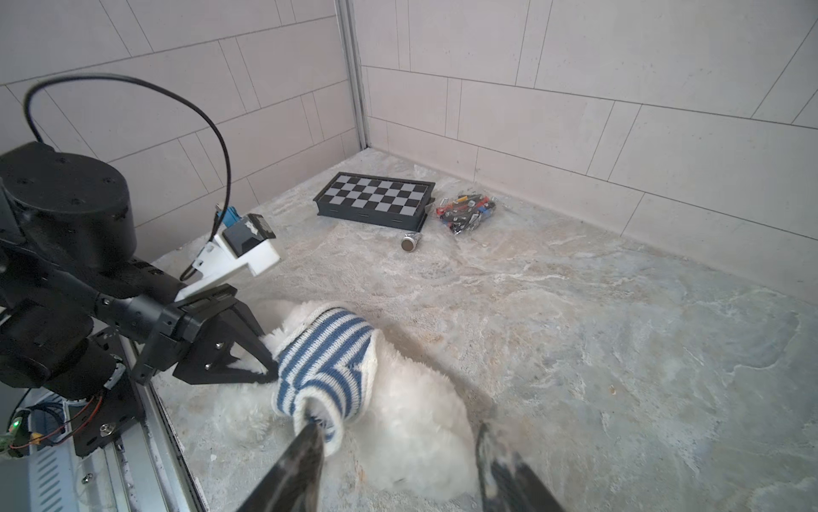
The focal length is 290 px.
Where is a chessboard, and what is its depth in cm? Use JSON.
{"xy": [373, 199], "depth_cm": 62.2}
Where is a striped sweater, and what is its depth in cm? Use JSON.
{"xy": [328, 363], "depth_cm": 24.9}
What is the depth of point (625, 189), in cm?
52.0
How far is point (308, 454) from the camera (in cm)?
8.0
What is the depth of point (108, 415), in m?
0.374
